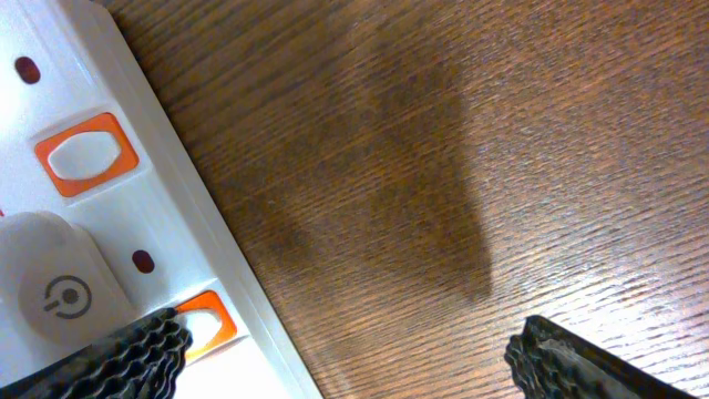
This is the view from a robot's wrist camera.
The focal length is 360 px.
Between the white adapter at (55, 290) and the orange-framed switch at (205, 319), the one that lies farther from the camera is the orange-framed switch.
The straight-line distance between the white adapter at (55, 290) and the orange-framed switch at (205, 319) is 37 mm.
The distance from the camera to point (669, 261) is 101 mm.
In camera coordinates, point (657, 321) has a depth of 106 mm.
